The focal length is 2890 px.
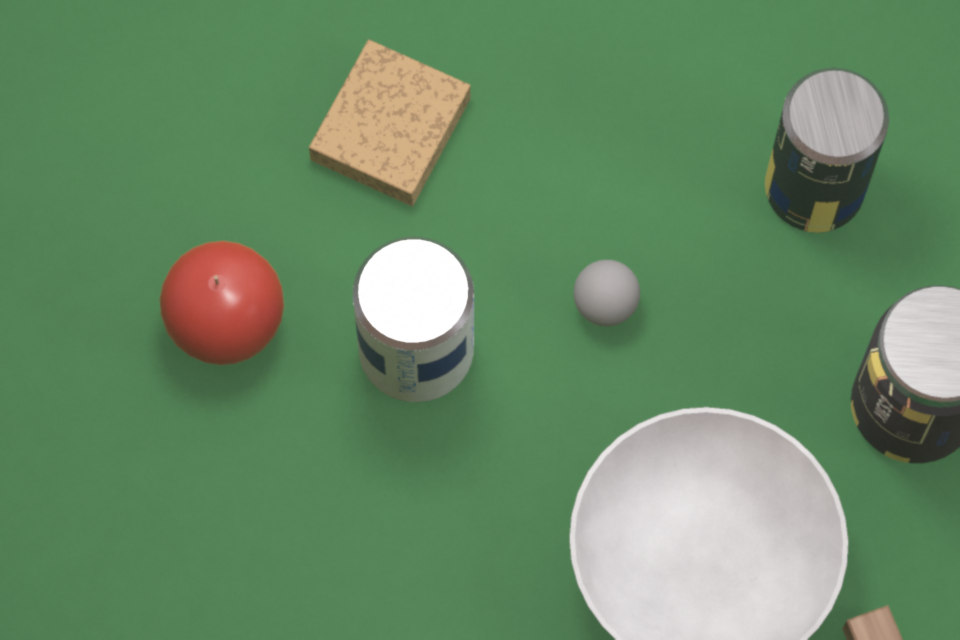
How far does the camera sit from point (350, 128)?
188.9 cm

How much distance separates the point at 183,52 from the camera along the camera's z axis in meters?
1.932

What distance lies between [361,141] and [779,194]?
0.899 ft

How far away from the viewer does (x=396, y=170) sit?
6.165ft

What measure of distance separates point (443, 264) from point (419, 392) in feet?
0.337

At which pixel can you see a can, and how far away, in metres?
[826, 149], 1.778 metres

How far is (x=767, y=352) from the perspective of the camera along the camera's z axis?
186.2 cm

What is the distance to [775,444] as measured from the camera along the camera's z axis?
1.802m

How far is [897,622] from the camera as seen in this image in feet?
5.912

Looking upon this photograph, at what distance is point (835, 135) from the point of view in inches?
70.11

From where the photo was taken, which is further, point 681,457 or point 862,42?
point 862,42

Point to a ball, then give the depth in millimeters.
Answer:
[606, 293], 1831 millimeters

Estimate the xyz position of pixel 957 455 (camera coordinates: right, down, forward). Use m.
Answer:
(0.304, 0.086, 1.839)

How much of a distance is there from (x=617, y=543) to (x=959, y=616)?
21.8 centimetres

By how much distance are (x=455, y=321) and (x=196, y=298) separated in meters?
0.169

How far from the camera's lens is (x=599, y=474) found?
1791 millimetres

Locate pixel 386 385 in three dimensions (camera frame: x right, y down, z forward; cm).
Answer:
(-5.9, 4.1, 182.9)

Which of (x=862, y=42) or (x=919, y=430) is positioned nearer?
(x=919, y=430)
